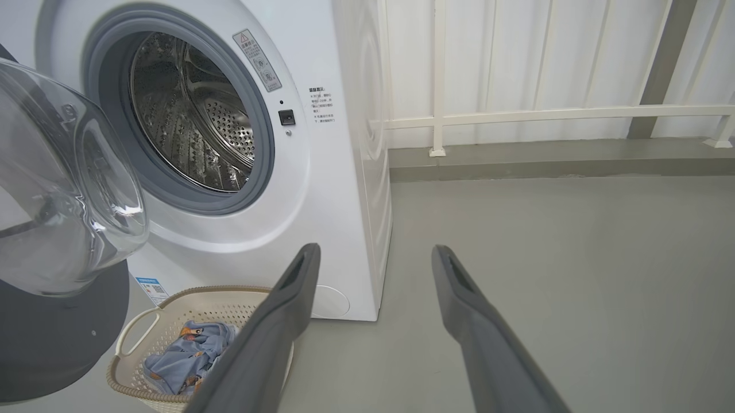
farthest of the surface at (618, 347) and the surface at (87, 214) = the surface at (618, 347)
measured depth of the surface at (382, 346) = 572mm
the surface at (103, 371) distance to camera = 584mm
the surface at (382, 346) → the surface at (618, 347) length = 437mm
